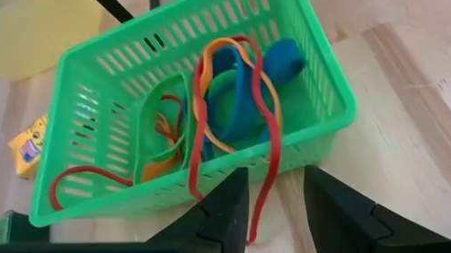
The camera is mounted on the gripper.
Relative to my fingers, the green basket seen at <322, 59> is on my right.
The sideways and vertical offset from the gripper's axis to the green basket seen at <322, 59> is 0.7in right and 1.7in up.
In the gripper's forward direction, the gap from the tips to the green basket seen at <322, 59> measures 1.2in.
